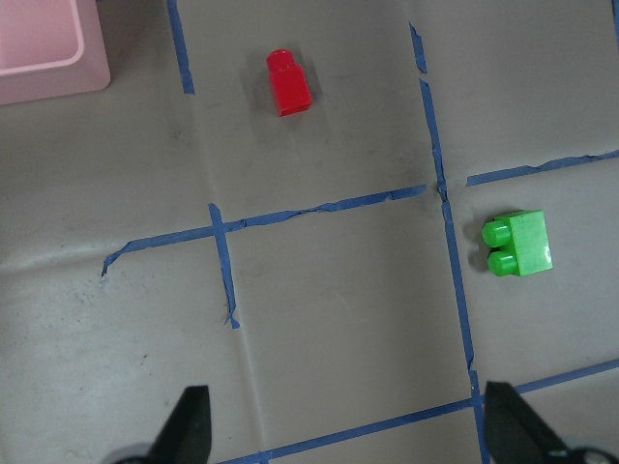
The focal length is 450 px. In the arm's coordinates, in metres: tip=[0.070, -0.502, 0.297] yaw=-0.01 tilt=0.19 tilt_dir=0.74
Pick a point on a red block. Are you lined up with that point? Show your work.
Red block: pixel (289, 82)
Where the gripper would land: (284, 293)
Offset right in the picture: about 0.007 m
Offset up in the picture: about 0.203 m
Picture right, in the arm's axes = (cos(yaw), sin(yaw)) = (cos(-0.01), sin(-0.01)) = (1.000, -0.010)
Picture up, in the arm's axes = (-sin(yaw), cos(yaw)) = (0.010, 1.000)
Move = offset right * picture right + offset up * picture up = 0.007 * (1.000, -0.010) + 0.203 * (0.010, 1.000) = (0.009, 0.203) m
New position = tip + move = (0.070, -0.502) + (0.009, 0.203) = (0.079, -0.299) m
Length of the move = sqrt(0.009^2 + 0.203^2) = 0.203 m
Lined up (within 0.02 m)? 0.203 >= 0.02, so no
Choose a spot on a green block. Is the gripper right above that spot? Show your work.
Green block: pixel (519, 246)
Where the gripper would land: (284, 293)
Offset right in the picture: about 0.239 m
Offset up in the picture: about 0.043 m
Picture right, in the arm's axes = (cos(yaw), sin(yaw)) = (cos(-0.01), sin(-0.01)) = (1.000, -0.010)
Picture up, in the arm's axes = (-sin(yaw), cos(yaw)) = (0.010, 1.000)
Move = offset right * picture right + offset up * picture up = 0.239 * (1.000, -0.010) + 0.043 * (0.010, 1.000) = (0.239, 0.041) m
New position = tip + move = (0.070, -0.502) + (0.239, 0.041) = (0.309, -0.461) m
Length of the move = sqrt(0.239^2 + 0.041^2) = 0.242 m
Lined up (within 0.02 m)? 0.242 >= 0.02, so no
